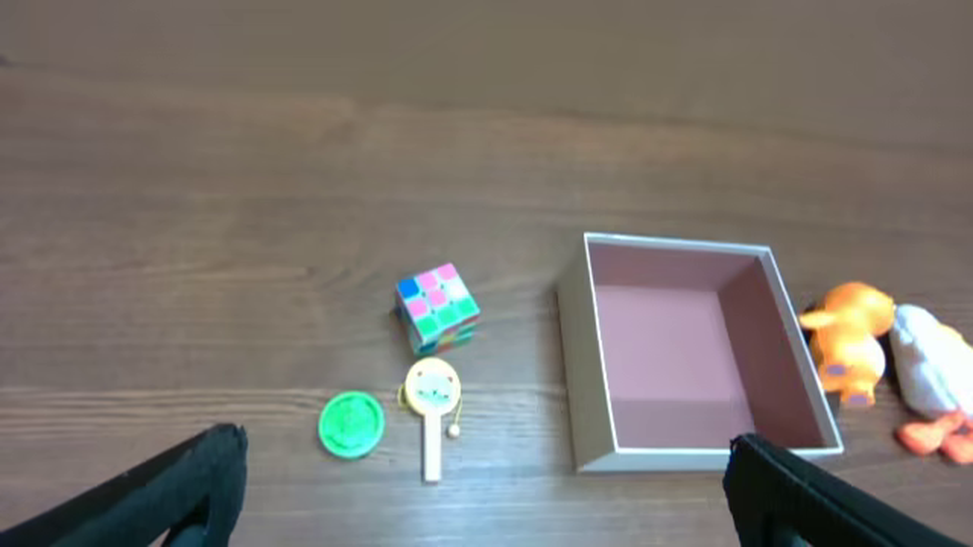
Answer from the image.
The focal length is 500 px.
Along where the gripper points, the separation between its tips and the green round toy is 9.5 in.
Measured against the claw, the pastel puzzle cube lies left.
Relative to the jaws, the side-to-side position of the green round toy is 4.4 in left.
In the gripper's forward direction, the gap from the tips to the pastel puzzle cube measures 11.7 in.
